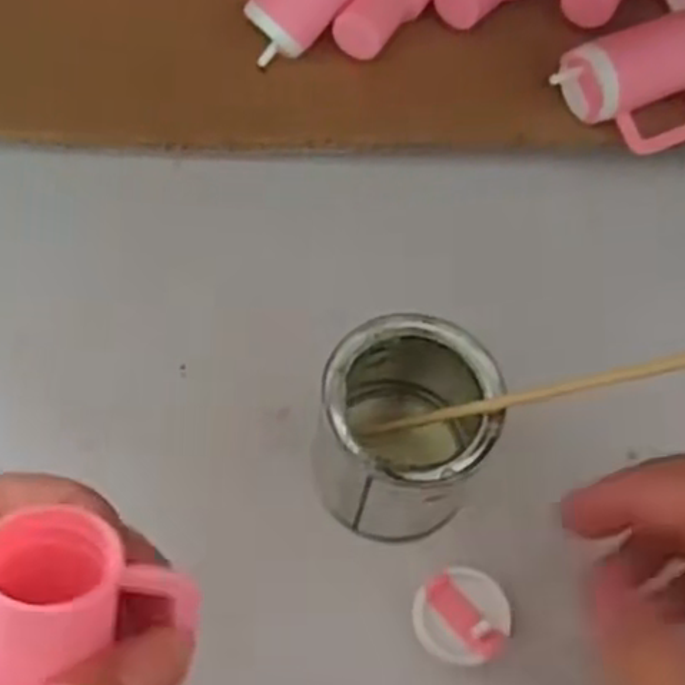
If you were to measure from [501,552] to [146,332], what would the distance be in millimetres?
145

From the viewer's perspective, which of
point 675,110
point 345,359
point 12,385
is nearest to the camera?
point 345,359

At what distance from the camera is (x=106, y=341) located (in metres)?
0.337

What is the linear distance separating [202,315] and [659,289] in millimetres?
174

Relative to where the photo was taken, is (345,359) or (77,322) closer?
(345,359)

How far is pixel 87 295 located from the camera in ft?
1.123

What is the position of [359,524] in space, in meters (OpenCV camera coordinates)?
(0.005, 0.058, 0.308)

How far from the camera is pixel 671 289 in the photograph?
36.6cm

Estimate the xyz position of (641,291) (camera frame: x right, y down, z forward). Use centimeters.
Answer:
(11.4, -2.0, 36.3)

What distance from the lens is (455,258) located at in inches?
14.12

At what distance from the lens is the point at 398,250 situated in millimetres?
358

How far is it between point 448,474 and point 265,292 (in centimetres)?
11.4

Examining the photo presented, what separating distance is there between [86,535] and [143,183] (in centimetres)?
18.6

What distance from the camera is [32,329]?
33.6 cm

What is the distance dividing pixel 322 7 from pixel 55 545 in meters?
0.245

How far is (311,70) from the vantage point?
376 mm

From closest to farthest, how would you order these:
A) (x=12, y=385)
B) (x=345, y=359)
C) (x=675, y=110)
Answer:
1. (x=345, y=359)
2. (x=12, y=385)
3. (x=675, y=110)

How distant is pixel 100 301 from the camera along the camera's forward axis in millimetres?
342

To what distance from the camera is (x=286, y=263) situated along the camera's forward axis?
1.154 ft

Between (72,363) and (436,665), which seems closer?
(436,665)

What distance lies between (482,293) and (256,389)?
9.3 cm

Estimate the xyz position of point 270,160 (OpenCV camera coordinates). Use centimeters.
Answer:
(-2.8, -7.1, 36.4)
